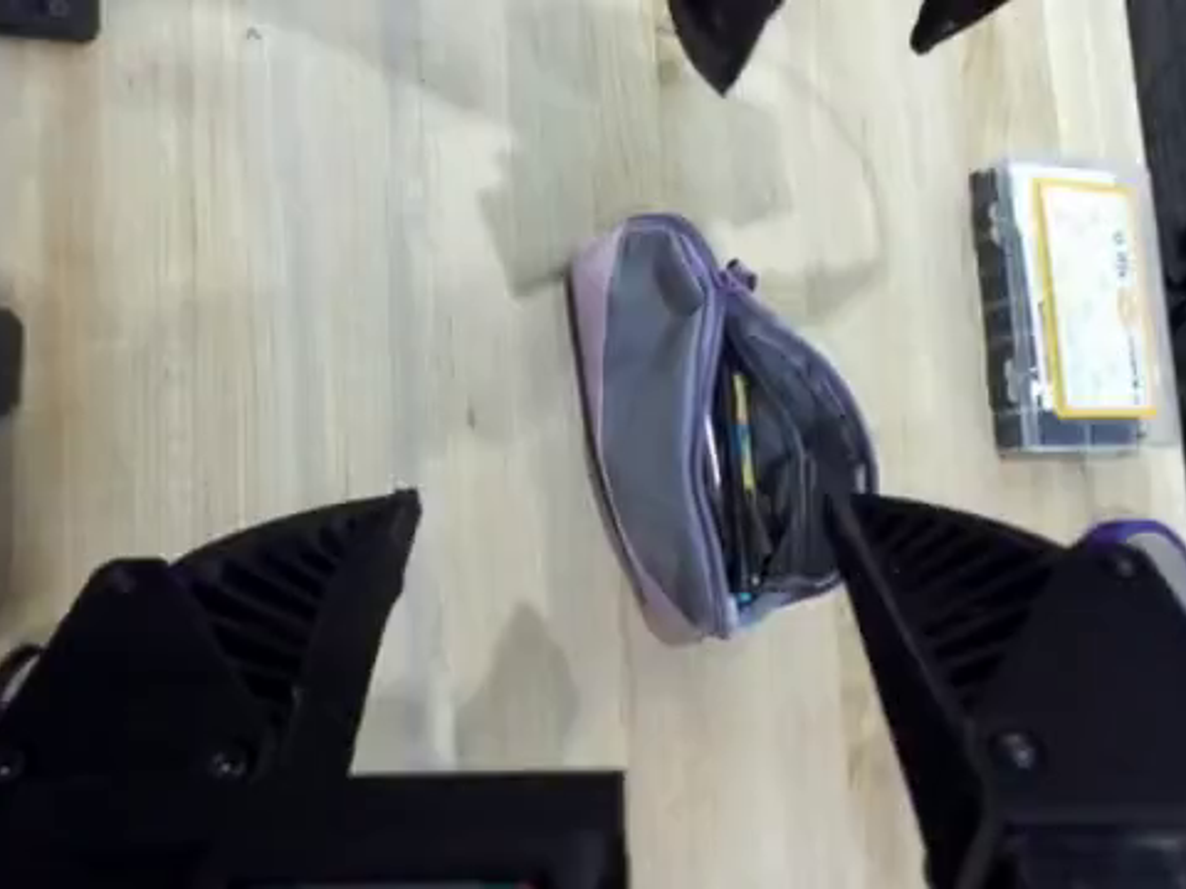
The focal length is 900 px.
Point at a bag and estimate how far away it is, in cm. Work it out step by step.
Pixel: (670, 334)
Opposite edges: (624, 225), (792, 602)
Apparent size = sqrt((792 - 624)^2 + (602 - 225)^2) = 413 px
Physical size ≈ 21.2 cm
Depth = focal length * physical size / apparent size = 900 * 21.2 / 413 = 46.2 cm
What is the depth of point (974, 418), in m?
0.589
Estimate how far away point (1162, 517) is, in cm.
64.2
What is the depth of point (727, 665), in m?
0.500
